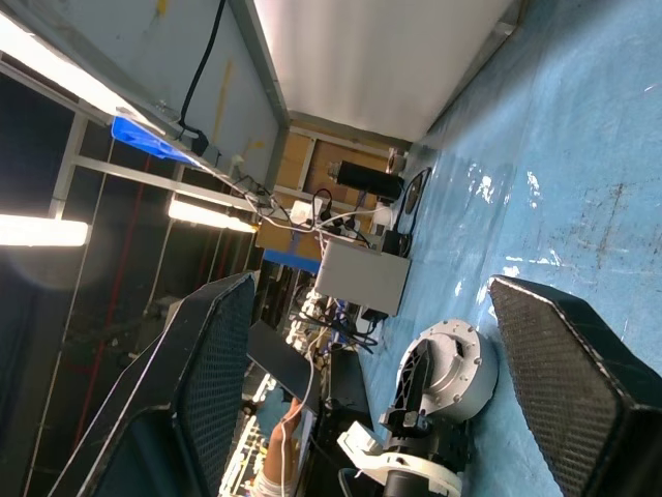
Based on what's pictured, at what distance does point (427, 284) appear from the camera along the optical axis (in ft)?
2.11

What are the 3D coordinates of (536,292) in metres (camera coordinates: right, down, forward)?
(0.044, 0.008, 0.084)

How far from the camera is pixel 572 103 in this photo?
34.3 cm

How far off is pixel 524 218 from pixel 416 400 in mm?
188

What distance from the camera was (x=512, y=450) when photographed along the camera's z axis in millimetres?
281

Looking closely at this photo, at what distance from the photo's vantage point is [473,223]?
19.77 inches

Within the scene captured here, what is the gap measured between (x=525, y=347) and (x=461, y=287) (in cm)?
40.5

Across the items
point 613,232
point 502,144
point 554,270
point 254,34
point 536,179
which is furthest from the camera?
point 254,34

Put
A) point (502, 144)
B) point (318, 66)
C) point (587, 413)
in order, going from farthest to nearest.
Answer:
point (318, 66)
point (502, 144)
point (587, 413)

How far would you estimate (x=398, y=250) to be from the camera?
91.4 centimetres

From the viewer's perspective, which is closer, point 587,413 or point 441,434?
point 587,413

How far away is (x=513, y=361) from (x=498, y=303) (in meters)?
0.01

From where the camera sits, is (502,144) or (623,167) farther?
(502,144)

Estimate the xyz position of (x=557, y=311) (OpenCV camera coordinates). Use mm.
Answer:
(43, 11, 76)

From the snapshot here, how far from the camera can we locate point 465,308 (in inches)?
17.64

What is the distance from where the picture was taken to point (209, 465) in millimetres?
71

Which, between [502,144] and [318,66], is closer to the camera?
[502,144]

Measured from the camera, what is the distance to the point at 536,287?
8.8cm

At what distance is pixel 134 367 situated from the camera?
68 mm

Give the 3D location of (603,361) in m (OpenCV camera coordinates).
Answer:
(0.044, 0.017, 0.064)

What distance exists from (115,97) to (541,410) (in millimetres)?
423

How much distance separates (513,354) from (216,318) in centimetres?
6.7

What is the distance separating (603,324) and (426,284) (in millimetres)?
592
